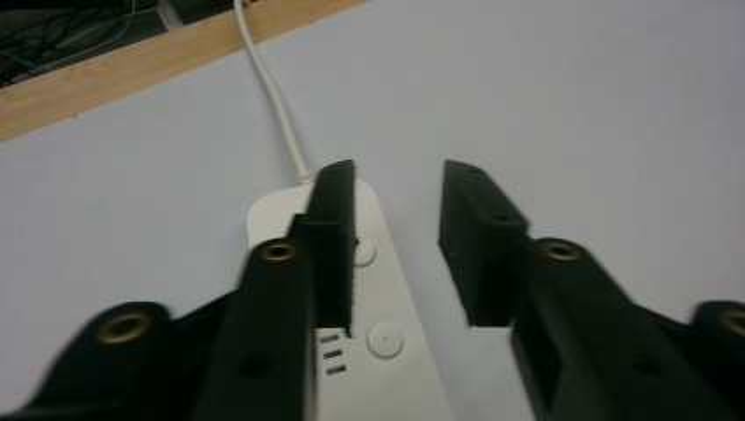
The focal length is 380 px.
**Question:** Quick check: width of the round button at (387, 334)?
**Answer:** 15 millimeters.

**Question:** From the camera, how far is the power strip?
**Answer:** 151 millimeters.

